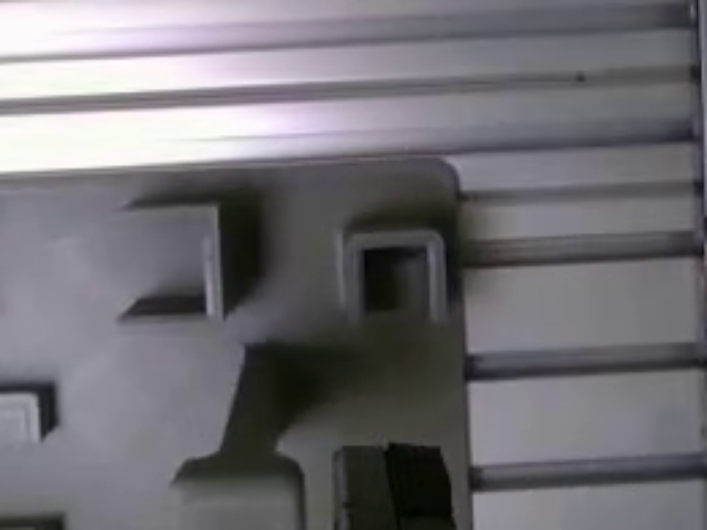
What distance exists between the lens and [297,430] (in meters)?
0.375

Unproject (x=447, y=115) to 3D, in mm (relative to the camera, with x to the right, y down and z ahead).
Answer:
(32, -52, 369)

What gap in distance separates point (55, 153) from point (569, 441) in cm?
20.5

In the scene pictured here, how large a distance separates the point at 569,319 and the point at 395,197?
75 millimetres

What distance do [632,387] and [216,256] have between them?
156 mm

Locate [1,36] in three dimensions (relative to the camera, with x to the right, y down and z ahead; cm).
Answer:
(-12.2, -7.9, 36.0)

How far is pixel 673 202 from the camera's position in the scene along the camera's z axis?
0.376 meters

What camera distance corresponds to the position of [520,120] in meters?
0.371

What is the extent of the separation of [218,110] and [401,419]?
0.405ft

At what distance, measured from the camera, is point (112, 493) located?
373 mm

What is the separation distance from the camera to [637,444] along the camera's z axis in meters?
0.388

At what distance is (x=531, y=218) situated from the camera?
37.5 centimetres

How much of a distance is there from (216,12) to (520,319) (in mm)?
149

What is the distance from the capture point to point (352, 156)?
0.370 metres

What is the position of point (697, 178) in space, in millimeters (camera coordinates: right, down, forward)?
(118, -30, 375)

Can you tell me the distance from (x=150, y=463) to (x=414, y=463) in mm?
227

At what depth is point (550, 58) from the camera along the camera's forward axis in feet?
1.208

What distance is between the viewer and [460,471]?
38.0 cm
